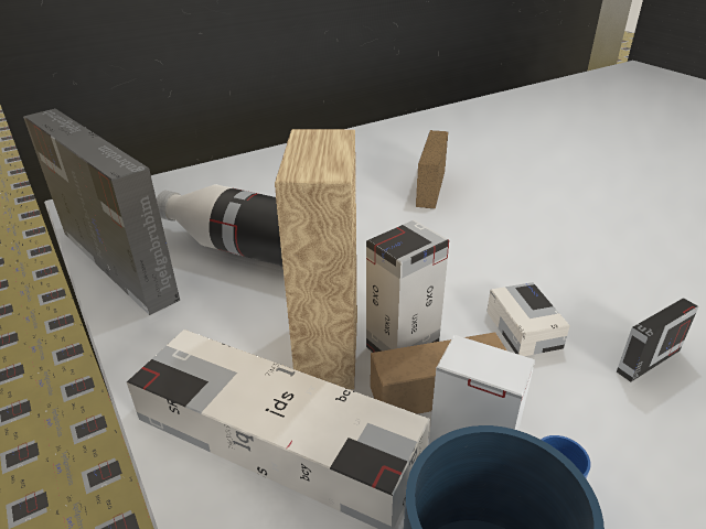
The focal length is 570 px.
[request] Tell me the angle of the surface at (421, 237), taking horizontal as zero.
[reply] 0 deg
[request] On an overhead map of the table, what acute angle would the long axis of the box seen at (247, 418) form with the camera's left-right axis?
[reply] 26 deg
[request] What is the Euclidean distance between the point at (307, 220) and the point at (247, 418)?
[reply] 13 cm
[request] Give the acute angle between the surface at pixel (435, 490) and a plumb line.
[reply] 0 deg
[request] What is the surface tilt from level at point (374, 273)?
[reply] 90 deg
